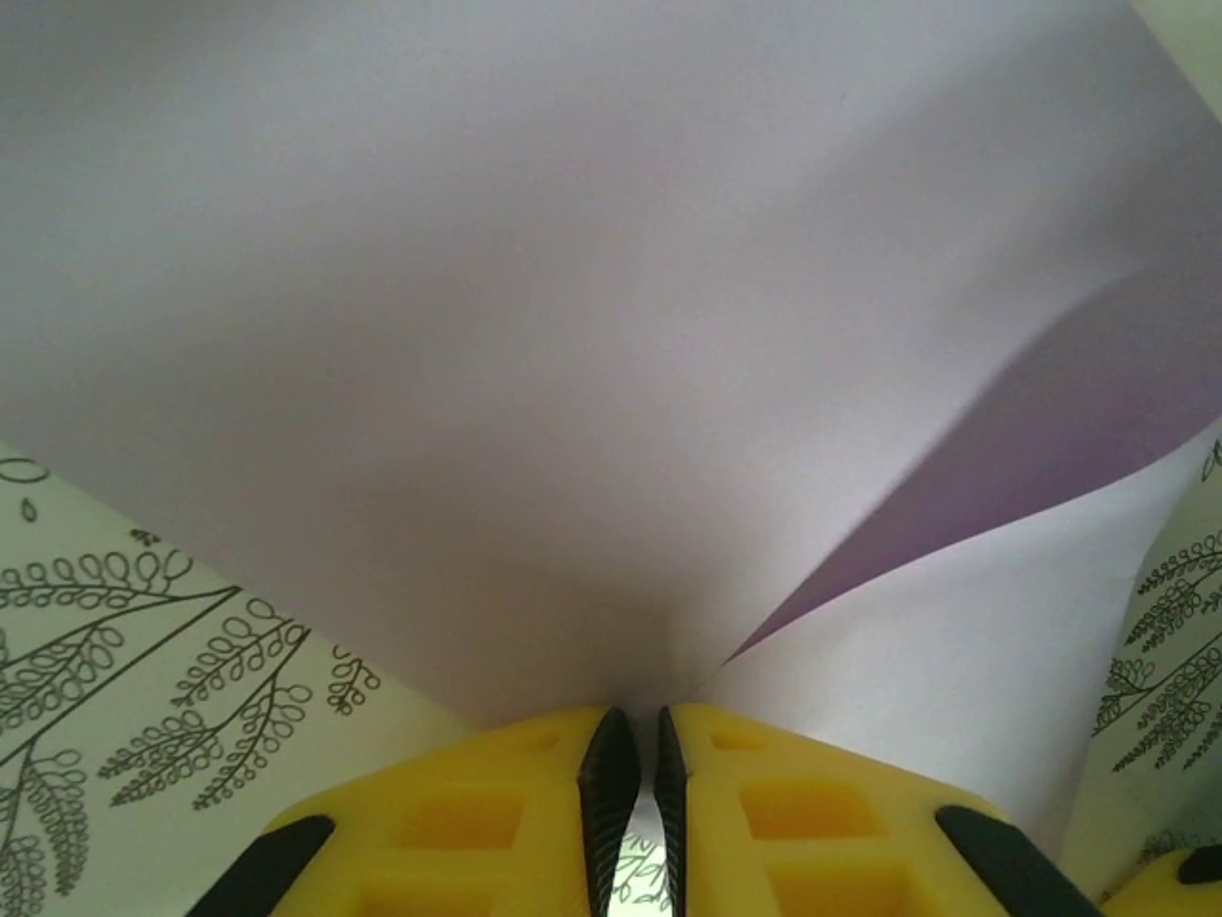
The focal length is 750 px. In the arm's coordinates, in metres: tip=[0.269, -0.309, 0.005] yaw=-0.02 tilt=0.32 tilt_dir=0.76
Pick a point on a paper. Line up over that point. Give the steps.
Paper: pixel (510, 333)
Going straight down, the gripper lands at: (632, 732)
Error right in the image ≈ -0.013 m
Error up in the image ≈ 0.051 m
Image right, in the arm's axes = (cos(yaw), sin(yaw)) = (cos(-0.02), sin(-0.02)) = (1.000, -0.020)
Image up, in the arm's axes = (-sin(yaw), cos(yaw)) = (0.020, 1.000)
Move = error right * image right + error up * image up = -0.013 * (1.000, -0.020) + 0.051 * (0.020, 1.000) = (-0.012, 0.051) m
Target = tip + move = (0.269, -0.309) + (-0.012, 0.051) = (0.257, -0.258) m
Length of the move = sqrt((-0.012)^2 + 0.051^2) = 0.052 m
Lined up already (within 0.02 m)? 0.052 >= 0.02, so no
